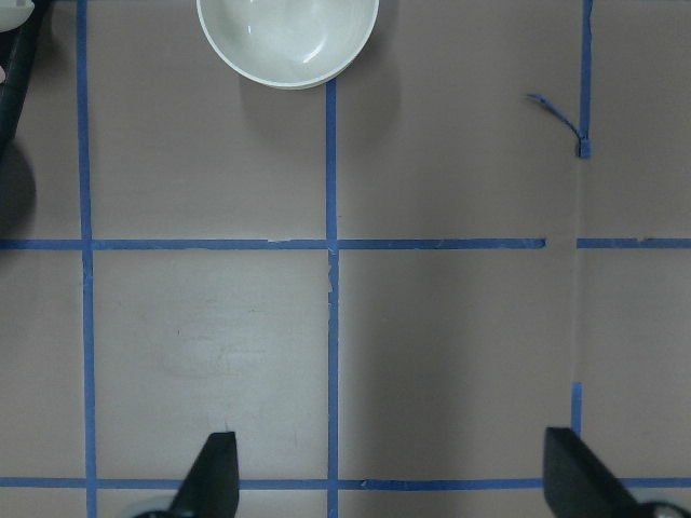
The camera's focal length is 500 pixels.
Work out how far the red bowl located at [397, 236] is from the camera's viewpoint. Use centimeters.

Not visible.

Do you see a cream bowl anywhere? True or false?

True.

